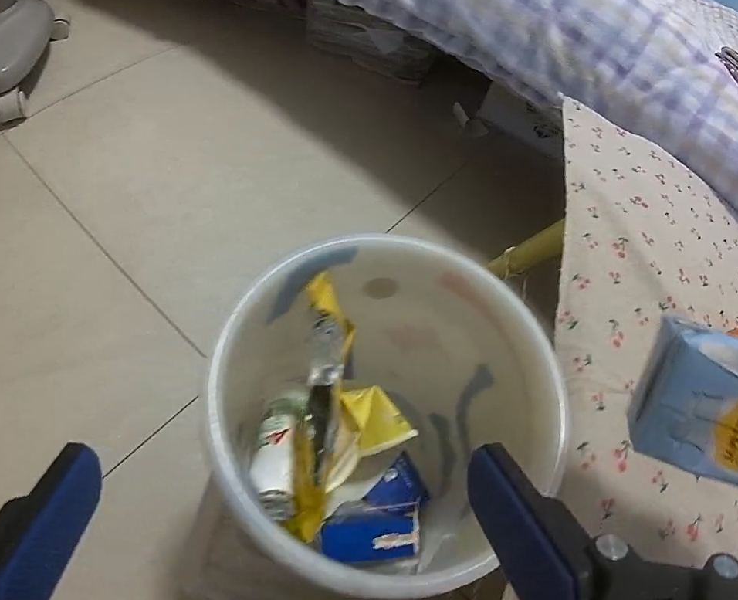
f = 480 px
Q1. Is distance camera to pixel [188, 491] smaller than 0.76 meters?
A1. Yep.

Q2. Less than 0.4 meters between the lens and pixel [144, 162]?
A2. Nope.

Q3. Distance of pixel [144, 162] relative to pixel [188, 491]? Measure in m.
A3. Around 0.475 meters.

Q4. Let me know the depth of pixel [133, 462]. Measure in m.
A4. Around 0.428 meters.

